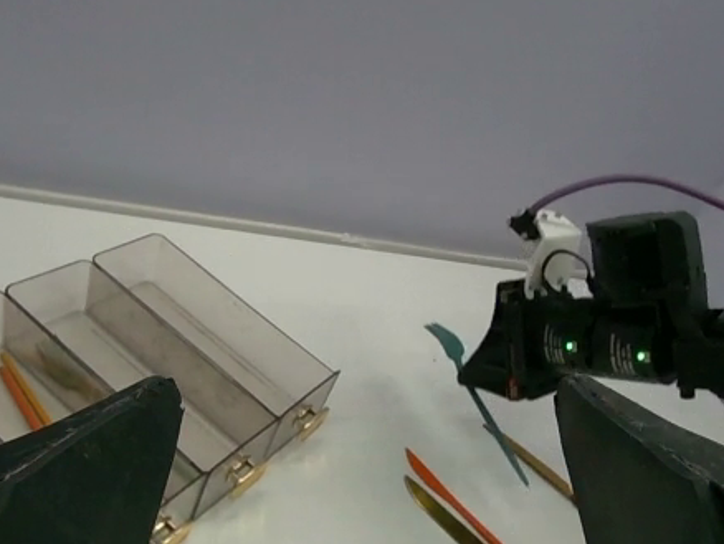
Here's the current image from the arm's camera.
Report the depth value at point (81, 179). roughly 29.1 inches
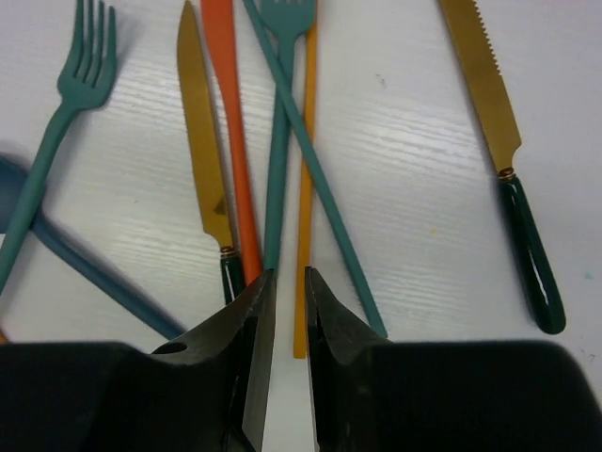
Report the depth value at point (316, 110). roughly 6.8 inches
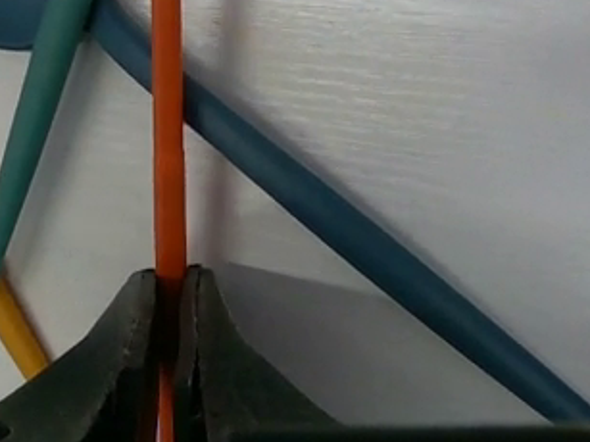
Report the depth value at point (81, 383). roughly 3.5 inches
